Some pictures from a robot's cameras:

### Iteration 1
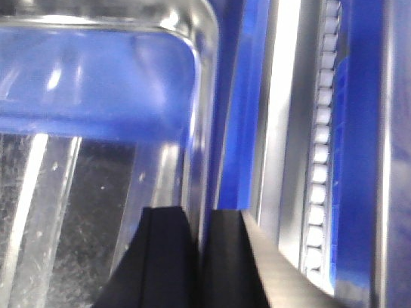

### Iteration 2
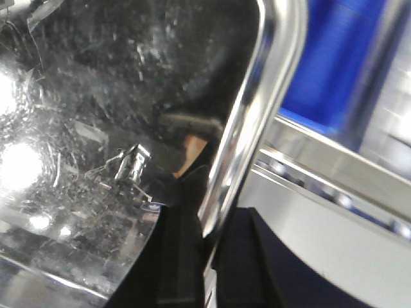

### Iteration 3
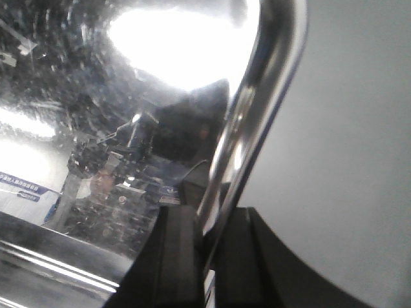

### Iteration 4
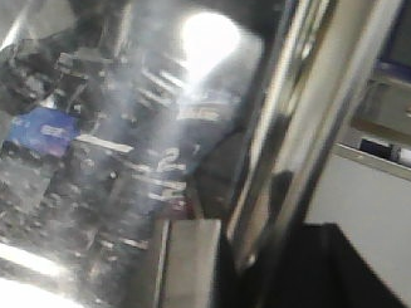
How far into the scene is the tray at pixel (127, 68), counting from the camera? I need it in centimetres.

15.8

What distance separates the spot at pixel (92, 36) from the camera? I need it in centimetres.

15.7

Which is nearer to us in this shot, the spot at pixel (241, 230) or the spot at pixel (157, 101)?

spot at pixel (241, 230)

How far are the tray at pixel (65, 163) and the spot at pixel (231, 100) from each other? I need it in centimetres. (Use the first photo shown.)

13.9

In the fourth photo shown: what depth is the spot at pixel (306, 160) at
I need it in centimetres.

11.1

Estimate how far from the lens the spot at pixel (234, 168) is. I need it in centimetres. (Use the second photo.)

12.9

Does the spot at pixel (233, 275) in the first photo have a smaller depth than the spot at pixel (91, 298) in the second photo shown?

yes

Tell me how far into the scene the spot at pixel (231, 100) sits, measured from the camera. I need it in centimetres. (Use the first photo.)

24.3

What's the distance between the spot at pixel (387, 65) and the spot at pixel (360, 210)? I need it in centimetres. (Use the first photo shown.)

7.5

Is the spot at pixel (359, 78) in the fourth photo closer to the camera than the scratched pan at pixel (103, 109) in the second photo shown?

yes

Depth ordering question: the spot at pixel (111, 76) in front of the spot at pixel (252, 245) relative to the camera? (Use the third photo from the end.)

no

